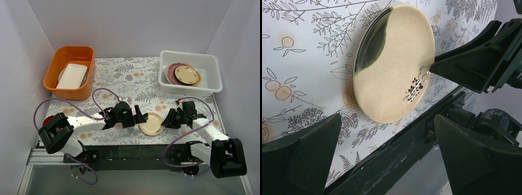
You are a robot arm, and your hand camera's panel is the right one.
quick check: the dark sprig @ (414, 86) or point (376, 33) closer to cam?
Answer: point (376, 33)
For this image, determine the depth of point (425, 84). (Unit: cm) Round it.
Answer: approximately 27 centimeters
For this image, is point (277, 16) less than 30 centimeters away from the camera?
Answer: yes
